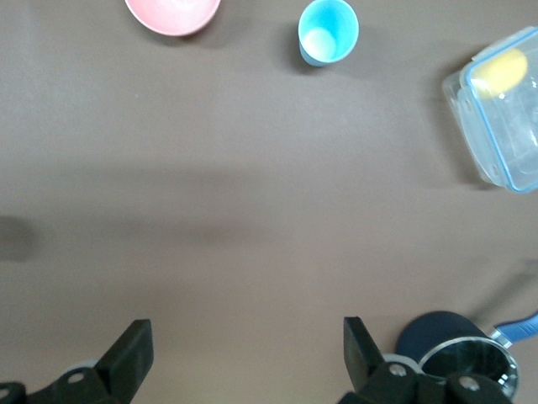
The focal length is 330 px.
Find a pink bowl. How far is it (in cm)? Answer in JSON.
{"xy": [169, 17], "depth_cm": 46.7}
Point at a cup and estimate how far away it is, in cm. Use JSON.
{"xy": [328, 21], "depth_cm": 45.6}
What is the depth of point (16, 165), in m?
0.517
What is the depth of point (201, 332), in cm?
58.6
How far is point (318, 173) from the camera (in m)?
0.528
